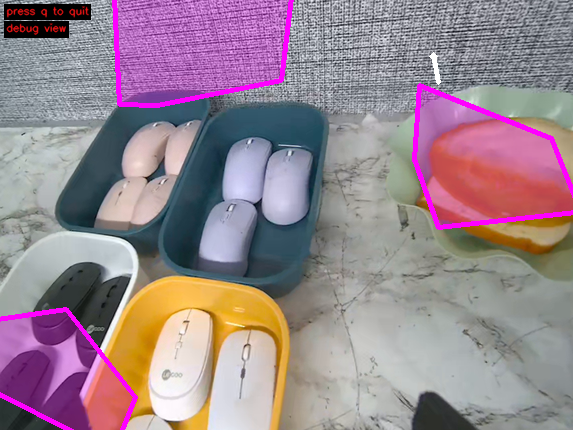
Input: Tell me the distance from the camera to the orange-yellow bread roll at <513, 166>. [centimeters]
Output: 32.4 cm
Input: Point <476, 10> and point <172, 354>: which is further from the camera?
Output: point <476, 10>
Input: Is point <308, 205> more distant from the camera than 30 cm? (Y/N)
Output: Y
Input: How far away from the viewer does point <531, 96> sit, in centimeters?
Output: 39.0 cm
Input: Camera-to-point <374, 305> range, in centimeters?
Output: 35.1 cm
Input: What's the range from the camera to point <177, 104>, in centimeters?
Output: 51.9 cm
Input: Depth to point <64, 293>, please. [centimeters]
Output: 38.0 cm
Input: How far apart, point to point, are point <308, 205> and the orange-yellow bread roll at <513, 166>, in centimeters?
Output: 20.0 cm
